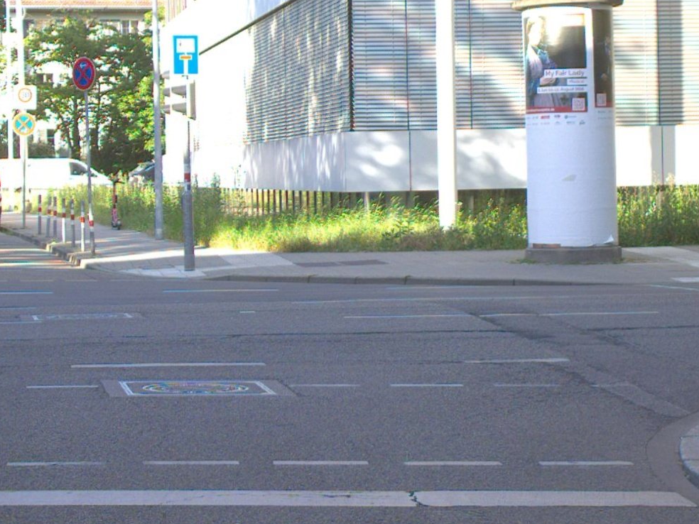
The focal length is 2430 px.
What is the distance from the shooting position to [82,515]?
1095 cm

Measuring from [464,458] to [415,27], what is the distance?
113 feet

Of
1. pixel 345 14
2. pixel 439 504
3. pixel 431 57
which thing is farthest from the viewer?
pixel 345 14

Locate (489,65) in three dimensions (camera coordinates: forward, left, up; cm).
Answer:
(4734, -272, 380)

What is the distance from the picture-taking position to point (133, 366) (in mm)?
18527

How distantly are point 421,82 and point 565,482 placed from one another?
115 ft

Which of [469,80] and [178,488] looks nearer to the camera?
[178,488]

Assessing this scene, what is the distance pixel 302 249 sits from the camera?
1618 inches

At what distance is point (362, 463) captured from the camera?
12.9m

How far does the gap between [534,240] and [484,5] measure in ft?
27.9

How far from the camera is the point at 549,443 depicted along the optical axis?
14025mm

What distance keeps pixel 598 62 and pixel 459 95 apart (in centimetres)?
1122

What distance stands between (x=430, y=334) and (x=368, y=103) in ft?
85.0

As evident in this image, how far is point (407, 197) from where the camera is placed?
47.8 metres

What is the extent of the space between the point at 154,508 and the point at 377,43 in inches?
1425

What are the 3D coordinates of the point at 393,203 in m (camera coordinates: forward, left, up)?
(41.58, -0.75, 0.99)

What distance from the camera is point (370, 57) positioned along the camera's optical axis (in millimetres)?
47419

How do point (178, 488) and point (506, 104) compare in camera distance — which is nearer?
point (178, 488)

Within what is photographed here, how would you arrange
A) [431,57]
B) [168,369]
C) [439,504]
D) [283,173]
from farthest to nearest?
[283,173] → [431,57] → [168,369] → [439,504]

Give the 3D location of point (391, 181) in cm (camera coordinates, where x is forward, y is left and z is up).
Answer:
(4700, -82, 154)

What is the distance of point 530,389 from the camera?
665 inches

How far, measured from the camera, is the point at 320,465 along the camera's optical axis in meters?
12.8

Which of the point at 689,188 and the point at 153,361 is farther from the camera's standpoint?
the point at 689,188
